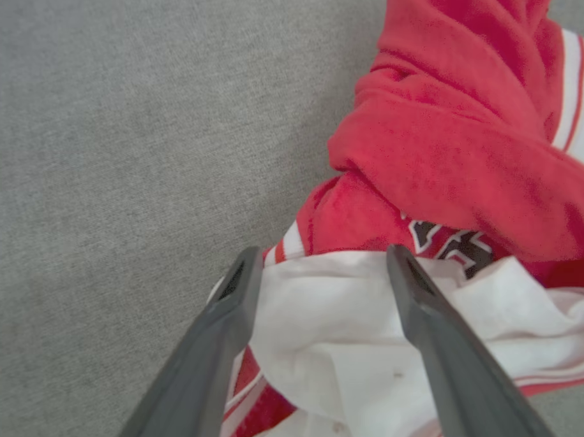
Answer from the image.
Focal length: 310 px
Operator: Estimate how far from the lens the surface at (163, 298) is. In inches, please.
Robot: 5.9 inches
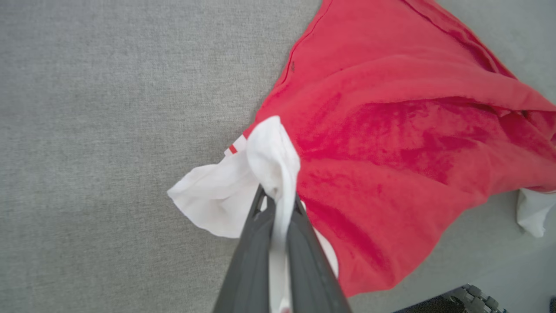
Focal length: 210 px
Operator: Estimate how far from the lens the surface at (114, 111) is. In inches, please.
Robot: 5.7 inches
